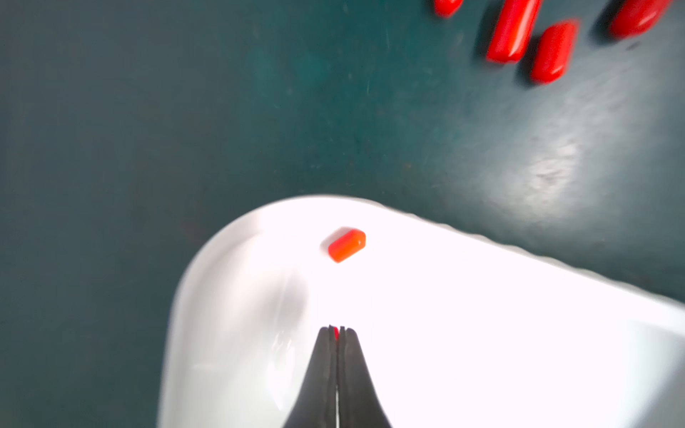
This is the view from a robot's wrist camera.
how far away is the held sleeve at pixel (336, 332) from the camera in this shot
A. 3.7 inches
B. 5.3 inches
A. 3.7 inches
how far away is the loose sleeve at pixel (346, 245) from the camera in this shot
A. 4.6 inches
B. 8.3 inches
A. 4.6 inches
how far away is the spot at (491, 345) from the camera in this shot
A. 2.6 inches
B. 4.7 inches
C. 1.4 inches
B. 4.7 inches
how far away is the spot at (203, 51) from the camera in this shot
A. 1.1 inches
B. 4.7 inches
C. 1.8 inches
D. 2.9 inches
B. 4.7 inches
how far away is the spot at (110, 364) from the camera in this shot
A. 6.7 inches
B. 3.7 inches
A. 6.7 inches
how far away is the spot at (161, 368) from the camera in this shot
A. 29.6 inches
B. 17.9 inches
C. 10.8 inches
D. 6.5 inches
D. 6.5 inches
